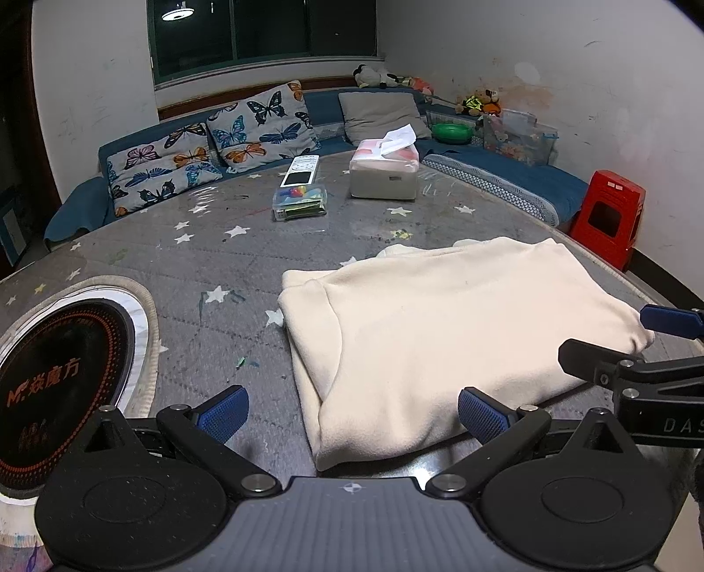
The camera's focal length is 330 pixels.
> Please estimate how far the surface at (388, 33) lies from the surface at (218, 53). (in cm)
That's roughly 153.9 cm.
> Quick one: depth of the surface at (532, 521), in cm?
Estimated at 4.3 cm.
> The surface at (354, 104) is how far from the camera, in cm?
Maybe 186.2 cm.
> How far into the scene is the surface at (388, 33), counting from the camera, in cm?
Around 221.2 cm.
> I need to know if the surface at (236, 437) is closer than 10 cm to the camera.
No
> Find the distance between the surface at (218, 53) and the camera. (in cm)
I'd say 184.0 cm.
